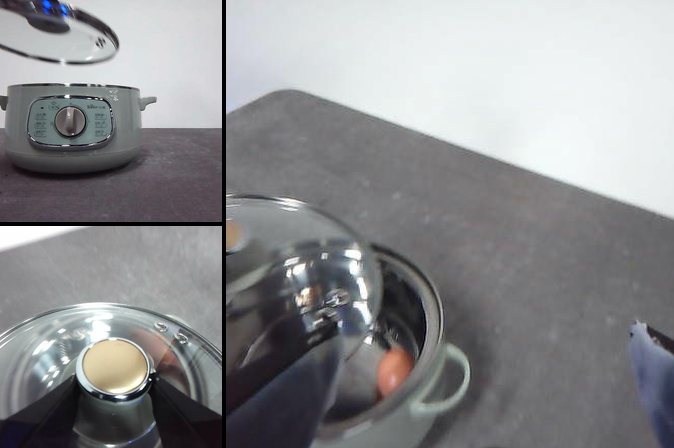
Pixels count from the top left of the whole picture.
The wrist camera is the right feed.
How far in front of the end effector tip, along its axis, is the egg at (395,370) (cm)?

26.9

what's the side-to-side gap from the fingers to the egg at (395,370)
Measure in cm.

left 9.2

